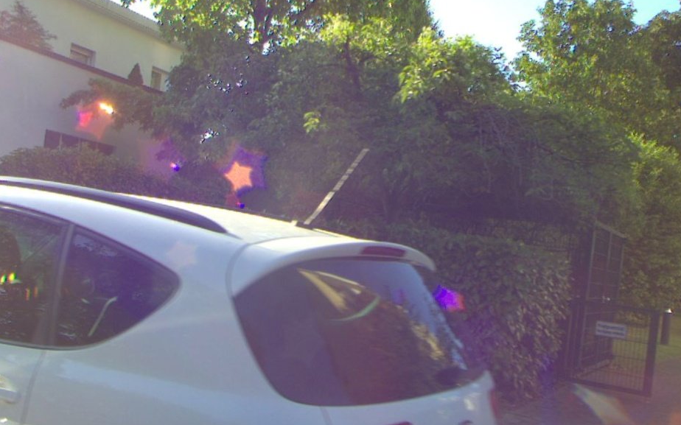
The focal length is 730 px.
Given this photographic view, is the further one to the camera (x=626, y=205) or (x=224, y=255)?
(x=626, y=205)

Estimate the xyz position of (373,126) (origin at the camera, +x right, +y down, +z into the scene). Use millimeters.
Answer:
(362, -935, 8354)

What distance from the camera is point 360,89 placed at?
8.44 m

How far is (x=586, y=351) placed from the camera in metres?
9.76

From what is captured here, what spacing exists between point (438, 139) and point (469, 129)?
3.18 feet

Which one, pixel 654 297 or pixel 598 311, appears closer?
pixel 598 311

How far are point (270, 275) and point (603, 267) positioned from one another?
950 centimetres

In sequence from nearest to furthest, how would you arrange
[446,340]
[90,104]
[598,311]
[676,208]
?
1. [446,340]
2. [598,311]
3. [90,104]
4. [676,208]

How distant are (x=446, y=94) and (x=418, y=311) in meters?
6.38

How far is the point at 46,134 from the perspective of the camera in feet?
55.3

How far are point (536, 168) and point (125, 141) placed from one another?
13.5 metres

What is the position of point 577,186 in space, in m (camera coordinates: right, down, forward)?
(3.06, -0.32, 9.63)

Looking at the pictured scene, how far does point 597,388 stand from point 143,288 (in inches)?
329

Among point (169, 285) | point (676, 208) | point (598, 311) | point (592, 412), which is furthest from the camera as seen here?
point (676, 208)

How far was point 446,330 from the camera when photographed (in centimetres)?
226

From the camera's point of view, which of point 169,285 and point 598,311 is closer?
point 169,285

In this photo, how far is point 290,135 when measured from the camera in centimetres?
810

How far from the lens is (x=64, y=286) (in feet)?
6.80

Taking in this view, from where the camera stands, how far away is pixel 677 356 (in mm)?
15362

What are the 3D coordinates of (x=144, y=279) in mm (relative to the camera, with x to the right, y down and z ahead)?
(-543, 177, 1976)

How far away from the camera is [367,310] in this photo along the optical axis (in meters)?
1.99

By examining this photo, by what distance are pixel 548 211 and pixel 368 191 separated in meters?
2.63

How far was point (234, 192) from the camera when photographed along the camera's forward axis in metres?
16.1
